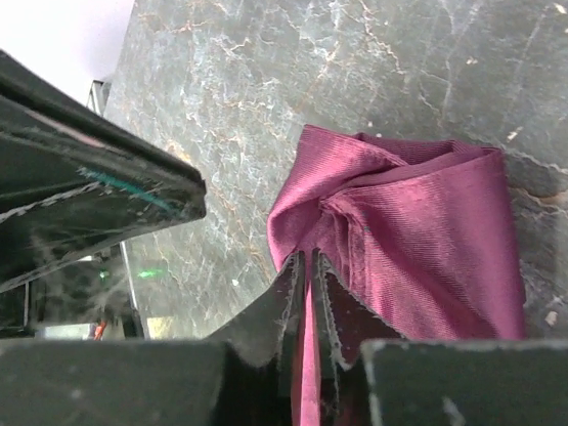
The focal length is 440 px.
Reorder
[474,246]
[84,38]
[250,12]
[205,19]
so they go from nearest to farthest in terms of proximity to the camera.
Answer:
[474,246], [250,12], [205,19], [84,38]

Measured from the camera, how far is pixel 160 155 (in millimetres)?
158

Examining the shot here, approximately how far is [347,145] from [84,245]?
9.6 cm

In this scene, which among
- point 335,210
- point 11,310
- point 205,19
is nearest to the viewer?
point 335,210

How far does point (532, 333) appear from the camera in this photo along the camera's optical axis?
120mm

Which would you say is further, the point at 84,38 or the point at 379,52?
the point at 84,38

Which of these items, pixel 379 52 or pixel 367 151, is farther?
pixel 379 52

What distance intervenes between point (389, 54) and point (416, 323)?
103mm

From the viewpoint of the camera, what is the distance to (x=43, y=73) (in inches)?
23.44

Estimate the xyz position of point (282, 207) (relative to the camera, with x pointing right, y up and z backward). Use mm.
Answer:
(0, 2, -159)

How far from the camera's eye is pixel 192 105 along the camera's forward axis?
1.084 feet

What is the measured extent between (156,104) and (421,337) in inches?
13.23

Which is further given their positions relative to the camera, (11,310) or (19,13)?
(19,13)

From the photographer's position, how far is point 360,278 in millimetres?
155

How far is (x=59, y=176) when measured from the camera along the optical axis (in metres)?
0.139

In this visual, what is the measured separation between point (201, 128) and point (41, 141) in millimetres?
192

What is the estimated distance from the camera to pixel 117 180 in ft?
0.477

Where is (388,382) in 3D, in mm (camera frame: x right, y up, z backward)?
(8, -12, -32)

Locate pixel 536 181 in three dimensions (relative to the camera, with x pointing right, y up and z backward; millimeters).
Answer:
(72, 9, -121)

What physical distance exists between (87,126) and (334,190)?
0.083m

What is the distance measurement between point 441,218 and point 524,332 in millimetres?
39

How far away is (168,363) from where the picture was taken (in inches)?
1.33

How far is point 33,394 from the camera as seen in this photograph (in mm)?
33
